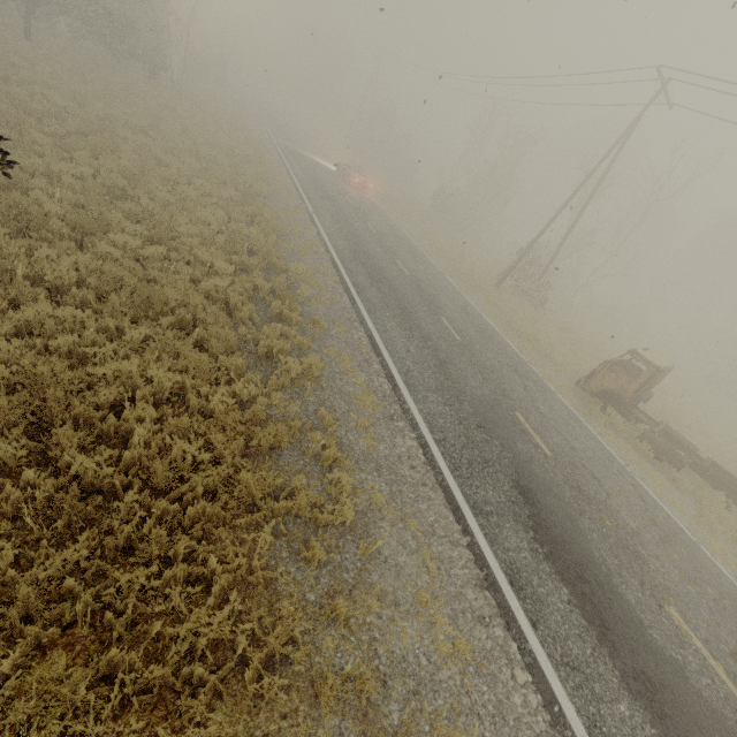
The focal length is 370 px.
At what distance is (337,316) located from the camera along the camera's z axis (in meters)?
11.0

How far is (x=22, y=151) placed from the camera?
10.5 metres

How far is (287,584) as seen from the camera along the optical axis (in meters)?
4.63

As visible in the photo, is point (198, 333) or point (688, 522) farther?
point (688, 522)

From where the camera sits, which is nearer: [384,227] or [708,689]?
[708,689]

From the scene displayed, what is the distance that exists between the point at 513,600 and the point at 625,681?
1805 mm

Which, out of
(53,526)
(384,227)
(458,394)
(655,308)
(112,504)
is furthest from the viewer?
(655,308)

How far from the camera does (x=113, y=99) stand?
58.9 feet

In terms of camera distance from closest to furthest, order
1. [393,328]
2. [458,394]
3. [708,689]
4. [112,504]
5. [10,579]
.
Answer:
[10,579] < [112,504] < [708,689] < [458,394] < [393,328]

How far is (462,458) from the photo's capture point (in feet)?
25.6

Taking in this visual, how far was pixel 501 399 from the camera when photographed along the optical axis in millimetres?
10664

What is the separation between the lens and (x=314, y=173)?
2634 cm

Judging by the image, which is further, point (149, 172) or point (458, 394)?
point (149, 172)

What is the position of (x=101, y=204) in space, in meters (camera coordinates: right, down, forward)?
(-6.92, -4.26, 9.56)

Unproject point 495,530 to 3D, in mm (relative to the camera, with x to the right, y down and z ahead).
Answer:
(2282, 2902, 6609)

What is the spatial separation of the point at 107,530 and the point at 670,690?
26.9ft

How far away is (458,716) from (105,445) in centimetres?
567

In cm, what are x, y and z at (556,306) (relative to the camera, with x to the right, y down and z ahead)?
(1326, -434, 2595)

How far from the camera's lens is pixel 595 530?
7.72 meters

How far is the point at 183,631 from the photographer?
3.54 meters

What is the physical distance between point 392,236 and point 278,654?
800 inches
